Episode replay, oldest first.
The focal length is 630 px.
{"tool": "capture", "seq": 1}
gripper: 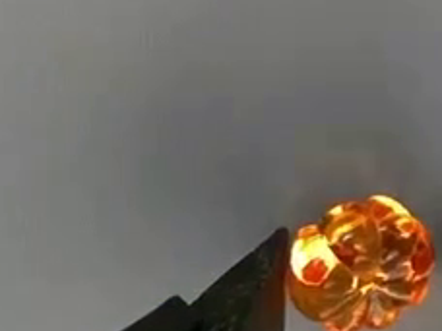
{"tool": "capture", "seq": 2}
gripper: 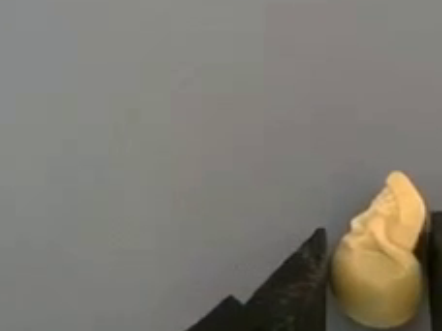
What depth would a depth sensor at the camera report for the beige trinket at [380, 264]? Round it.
It's 10 centimetres away.
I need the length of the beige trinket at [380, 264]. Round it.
Best guess, 2 centimetres.
